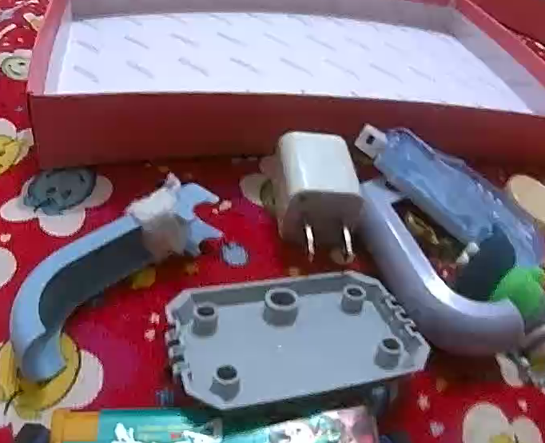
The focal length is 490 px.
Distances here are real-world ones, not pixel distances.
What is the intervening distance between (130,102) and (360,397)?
0.390 ft

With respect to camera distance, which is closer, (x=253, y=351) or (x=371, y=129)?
(x=253, y=351)

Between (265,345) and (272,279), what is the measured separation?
0.093ft

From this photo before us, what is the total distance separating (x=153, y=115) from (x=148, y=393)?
0.313 ft

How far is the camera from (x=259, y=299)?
0.463 feet

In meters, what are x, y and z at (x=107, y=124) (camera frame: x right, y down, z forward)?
(-0.057, -0.036, 0.165)

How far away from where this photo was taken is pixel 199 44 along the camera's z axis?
0.261 metres

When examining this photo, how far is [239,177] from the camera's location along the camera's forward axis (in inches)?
7.22

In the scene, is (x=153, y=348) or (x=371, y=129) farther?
(x=371, y=129)

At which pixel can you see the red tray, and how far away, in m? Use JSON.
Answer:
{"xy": [284, 121], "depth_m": 0.181}

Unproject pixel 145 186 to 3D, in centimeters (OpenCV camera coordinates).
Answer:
(-4.6, -1.3, 17.4)

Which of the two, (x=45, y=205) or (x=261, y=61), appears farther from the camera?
(x=261, y=61)

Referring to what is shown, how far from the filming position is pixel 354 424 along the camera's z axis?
0.110 m

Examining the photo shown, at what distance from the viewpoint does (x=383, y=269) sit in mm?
151

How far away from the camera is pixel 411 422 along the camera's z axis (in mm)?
124

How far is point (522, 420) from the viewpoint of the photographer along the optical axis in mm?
128

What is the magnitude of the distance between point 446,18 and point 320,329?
0.308 meters

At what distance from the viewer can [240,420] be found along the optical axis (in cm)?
10.8
